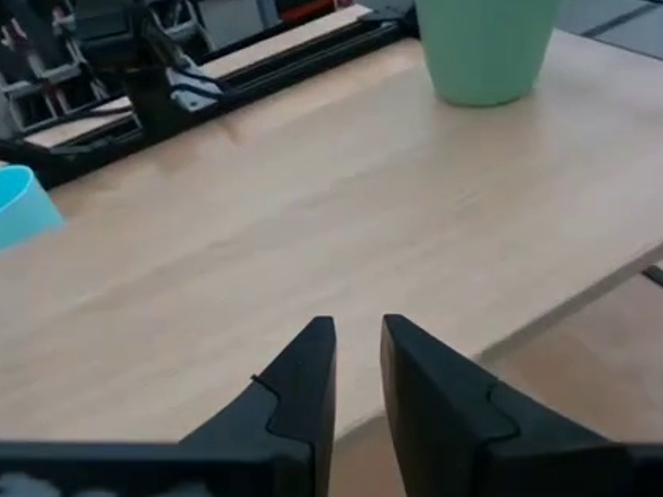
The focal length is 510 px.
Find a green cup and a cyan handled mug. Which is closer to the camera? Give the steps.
Green cup: at (485, 2), depth ≈ 23.3 cm
Cyan handled mug: at (22, 215), depth ≈ 44.0 cm
Comparison: 23.3 < 44.0
Answer: green cup
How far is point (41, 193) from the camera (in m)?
0.46
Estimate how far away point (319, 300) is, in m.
0.21
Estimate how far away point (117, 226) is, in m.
0.27
